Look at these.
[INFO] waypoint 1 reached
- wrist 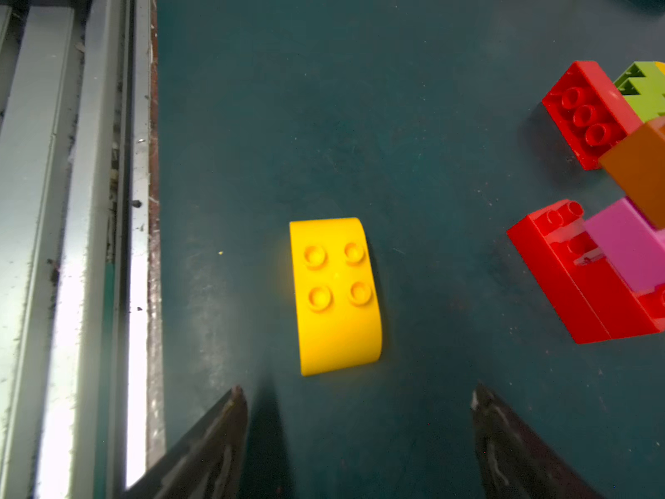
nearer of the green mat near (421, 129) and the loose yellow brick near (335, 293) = loose yellow brick
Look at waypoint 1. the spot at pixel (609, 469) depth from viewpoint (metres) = 0.113
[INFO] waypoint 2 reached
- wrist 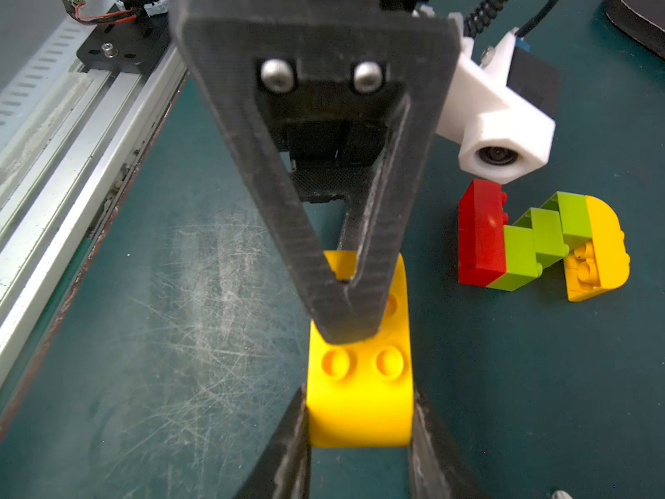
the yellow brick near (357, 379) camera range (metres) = 0.086
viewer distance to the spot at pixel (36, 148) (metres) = 0.250
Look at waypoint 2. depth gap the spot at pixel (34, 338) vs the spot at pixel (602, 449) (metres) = 0.035
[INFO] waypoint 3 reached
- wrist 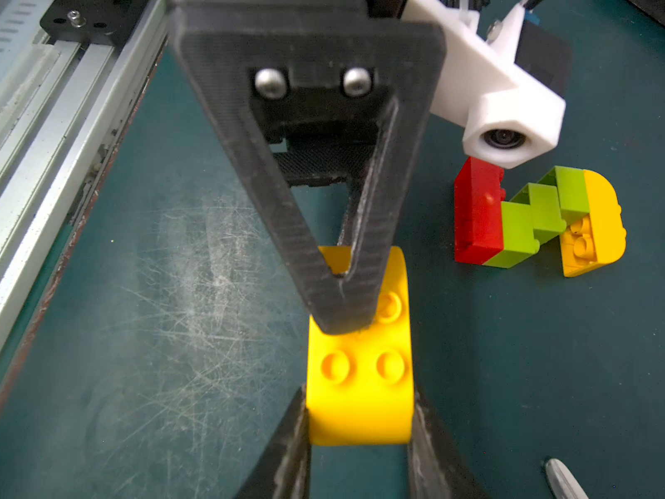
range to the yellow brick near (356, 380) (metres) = 0.085
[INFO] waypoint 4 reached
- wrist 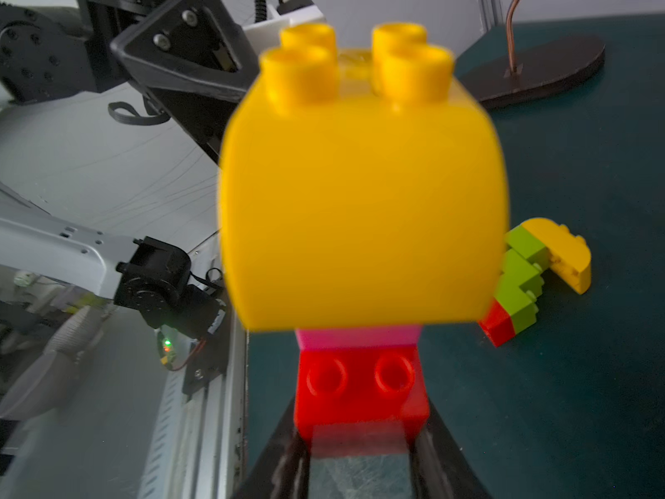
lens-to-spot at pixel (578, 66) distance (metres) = 0.349
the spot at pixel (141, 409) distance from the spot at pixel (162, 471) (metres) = 0.120
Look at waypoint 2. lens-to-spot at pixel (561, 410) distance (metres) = 0.167
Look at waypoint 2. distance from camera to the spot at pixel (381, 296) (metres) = 0.078
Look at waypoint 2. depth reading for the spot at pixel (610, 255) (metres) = 0.171
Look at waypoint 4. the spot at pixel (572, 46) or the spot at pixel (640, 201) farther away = spot at pixel (572, 46)
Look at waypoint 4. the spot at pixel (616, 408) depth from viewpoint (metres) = 0.166
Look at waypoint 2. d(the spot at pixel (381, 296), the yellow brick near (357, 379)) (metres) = 0.027
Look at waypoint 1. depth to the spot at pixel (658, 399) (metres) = 0.127
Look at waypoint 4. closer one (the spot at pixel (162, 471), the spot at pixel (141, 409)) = spot at pixel (162, 471)
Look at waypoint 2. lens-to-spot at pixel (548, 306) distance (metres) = 0.192
